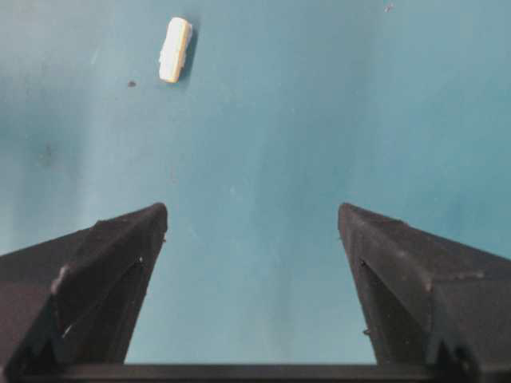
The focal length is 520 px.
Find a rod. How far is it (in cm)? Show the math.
Pixel: (174, 49)
Endpoints: (167, 81), (181, 18)
Apparent span = sqrt((181 - 167)^2 + (81 - 18)^2) = 65 px
Real span ≈ 2.4 cm
Depth = focal length * real span / apparent span = 520 * 2.4 / 65 = 19.2 cm
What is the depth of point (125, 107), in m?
0.206
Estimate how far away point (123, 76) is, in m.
0.206
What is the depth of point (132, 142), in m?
0.207
